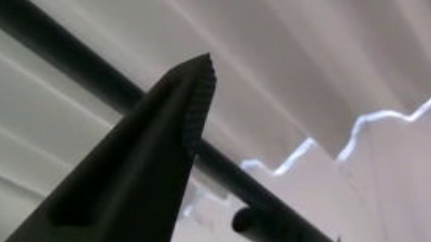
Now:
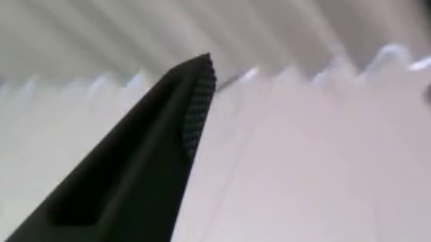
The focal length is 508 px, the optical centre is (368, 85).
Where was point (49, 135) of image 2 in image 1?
out of view
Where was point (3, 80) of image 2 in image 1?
out of view
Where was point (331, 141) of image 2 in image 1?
out of view
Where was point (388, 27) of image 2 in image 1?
[237, 144]
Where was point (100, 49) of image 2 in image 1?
out of view
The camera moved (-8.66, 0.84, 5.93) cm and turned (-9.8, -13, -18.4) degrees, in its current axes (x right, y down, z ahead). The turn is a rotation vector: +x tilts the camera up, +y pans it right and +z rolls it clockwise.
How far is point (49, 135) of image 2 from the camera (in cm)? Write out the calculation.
Same point in image 1: out of view, so can't triangulate
Estimated depth ~ 195.0 cm
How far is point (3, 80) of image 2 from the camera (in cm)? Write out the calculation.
Same point in image 1: out of view, so can't triangulate
Estimated depth ~ 222.8 cm
